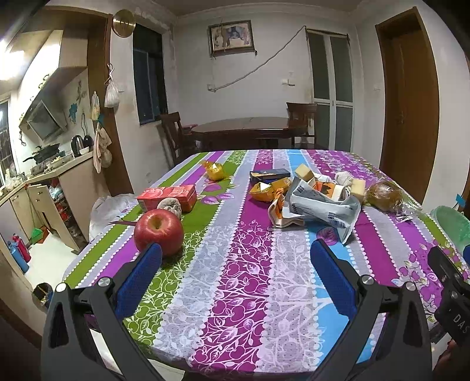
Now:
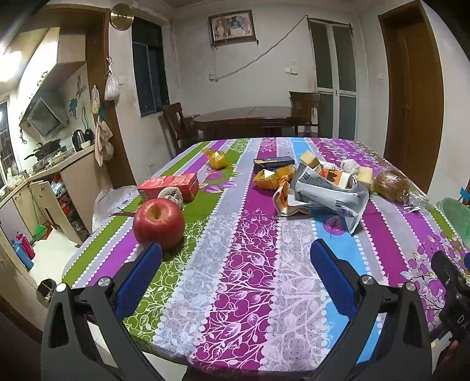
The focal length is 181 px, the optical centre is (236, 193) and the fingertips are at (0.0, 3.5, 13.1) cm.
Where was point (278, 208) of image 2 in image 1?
[273, 220]
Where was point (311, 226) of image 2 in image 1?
[305, 237]
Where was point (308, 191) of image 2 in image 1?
[302, 204]
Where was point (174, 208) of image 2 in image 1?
[173, 218]
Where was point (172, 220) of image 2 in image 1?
[172, 230]
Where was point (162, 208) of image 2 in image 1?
[162, 219]
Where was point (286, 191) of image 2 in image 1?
[281, 204]
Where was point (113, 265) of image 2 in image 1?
[113, 269]
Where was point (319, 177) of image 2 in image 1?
[313, 190]
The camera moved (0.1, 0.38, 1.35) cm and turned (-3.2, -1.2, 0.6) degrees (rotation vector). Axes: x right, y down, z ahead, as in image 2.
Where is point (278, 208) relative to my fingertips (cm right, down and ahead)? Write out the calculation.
In image 1: (273, 220)
Lens distortion: small
Corrected for the turn = (273, 220) rotated by (3.2, 1.2, -0.6) degrees = (277, 209)
Parallax in x = 277 - 278 = -1 px, too small to triangulate
Depth ≈ 28.8 cm
Right of the camera = (x - centre x) × depth / focal length = (278 - 236) × 28.8 / 181 = 6.7 cm
Down from the camera = (y - centre y) × depth / focal length = (208 - 193) × 28.8 / 181 = 2.4 cm
Offset = (right, down, depth) - fingertips = (6.7, 2.4, 28.8) - (0.0, 3.5, 13.1) = (6.7, -1.1, 15.7) cm
Between the fingers? no
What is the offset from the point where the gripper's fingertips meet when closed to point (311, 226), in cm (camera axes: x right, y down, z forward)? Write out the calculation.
In image 1: (305, 237)
Lens distortion: small
Corrected for the turn = (305, 237) rotated by (3.2, 1.2, -0.6) degrees = (309, 226)
Parallax in x = 309 - 311 = -2 px, too small to triangulate
Depth ≈ 26.0 cm
Right of the camera ≈ 11.7 cm
Down from the camera ≈ 5.1 cm
Offset = (right, down, depth) - fingertips = (11.7, 5.1, 26.0) - (0.0, 3.5, 13.1) = (11.7, 1.6, 12.9) cm
Between the fingers? no
